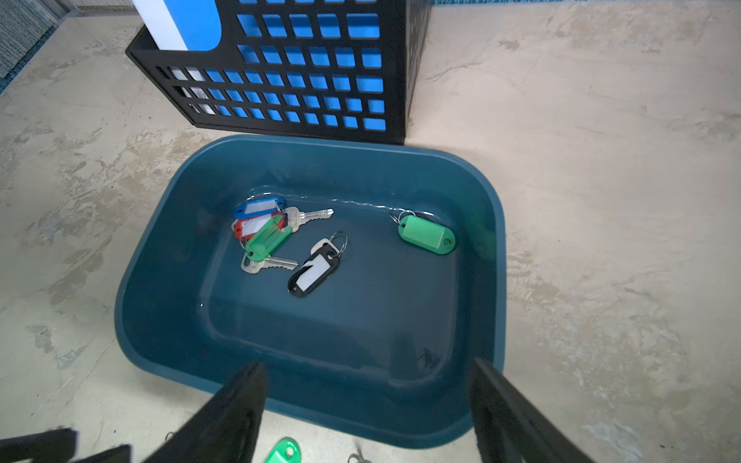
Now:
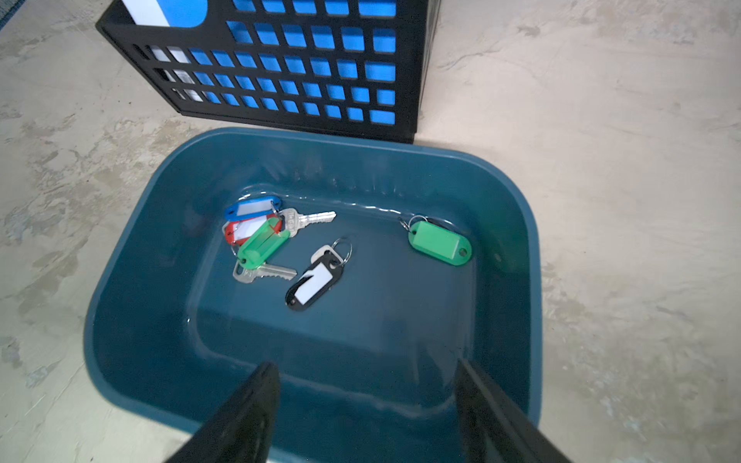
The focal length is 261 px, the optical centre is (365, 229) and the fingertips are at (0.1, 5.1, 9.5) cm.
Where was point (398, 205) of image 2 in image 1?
[389, 202]
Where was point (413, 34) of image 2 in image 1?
[395, 51]
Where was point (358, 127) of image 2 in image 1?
[353, 133]
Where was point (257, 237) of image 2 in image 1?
[263, 233]
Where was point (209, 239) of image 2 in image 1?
[220, 235]
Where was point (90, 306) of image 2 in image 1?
[117, 295]
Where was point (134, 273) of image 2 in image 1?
[153, 267]
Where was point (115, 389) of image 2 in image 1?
[146, 359]
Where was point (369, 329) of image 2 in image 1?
[364, 312]
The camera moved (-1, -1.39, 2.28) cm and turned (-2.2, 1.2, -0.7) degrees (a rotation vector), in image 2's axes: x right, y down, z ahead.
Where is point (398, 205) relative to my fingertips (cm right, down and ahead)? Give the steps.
Same point in image 1: (389, 202)
Lens distortion: small
Corrected for the turn = (389, 202) rotated by (2.2, -1.2, 0.7) degrees = (384, 192)
Disparity in x = 384 - 398 = -14 px
Pixels from centre = 384 - 365 = 19 px
Depth = (focal length · move right - pixels from centre · move ahead) / disparity = (261 · (-1) - 19 · 2.28) / (-14) = (-261 - 43.32) / (-14) = -304.32 / (-14) = 21.7 cm
Right of the camera ≈ 2.7 cm
Down from the camera ≈ -1.8 cm
From the fingertips = (right, down, depth) - fingertips = (2.7, -1.8, 21.7) - (0.1, 5.1, 9.5) = (2.6, -6.9, 12.2) cm
Between the fingers? no
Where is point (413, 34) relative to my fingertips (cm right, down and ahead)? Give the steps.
Same point in image 1: (395, 51)
Lens distortion: small
Corrected for the turn = (395, 51) rotated by (2.2, -1.2, 0.7) degrees = (393, 37)
Disparity in x = 393 - 413 = -20 px
Pixels from centre = 393 - 365 = 28 px
Depth = (focal length · move right - pixels from centre · move ahead) / disparity = (261 · (-1) - 28 · 2.28) / (-20) = (-261 - 63.84) / (-20) = -324.84 / (-20) = 16.2 cm
Right of the camera ≈ 2.9 cm
Down from the camera ≈ -11.3 cm
From the fingertips = (right, down, depth) - fingertips = (2.9, -11.3, 16.2) - (0.1, 5.1, 9.5) = (2.8, -16.4, 6.7) cm
Between the fingers? no
